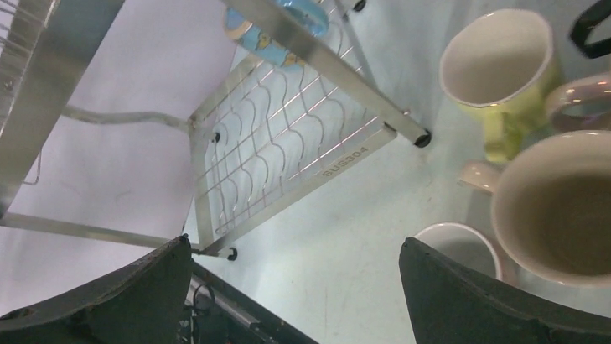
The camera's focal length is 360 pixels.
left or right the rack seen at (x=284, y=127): left
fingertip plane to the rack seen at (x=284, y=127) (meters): 0.350
